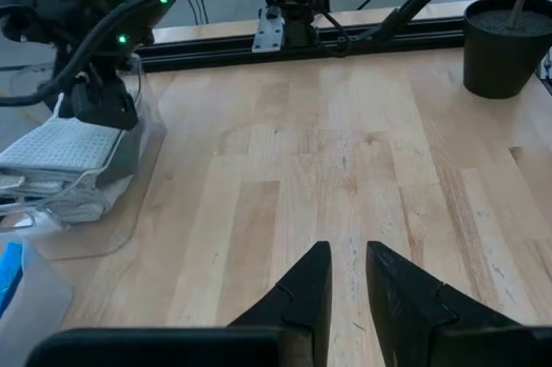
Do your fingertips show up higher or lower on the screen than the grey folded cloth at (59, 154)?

lower

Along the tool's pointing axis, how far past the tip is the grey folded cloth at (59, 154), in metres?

0.242

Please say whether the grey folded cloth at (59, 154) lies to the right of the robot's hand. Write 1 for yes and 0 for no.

0

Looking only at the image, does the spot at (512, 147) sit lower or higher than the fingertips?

higher

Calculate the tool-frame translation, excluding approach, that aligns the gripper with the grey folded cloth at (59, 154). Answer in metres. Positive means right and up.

[-0.272, -0.025]

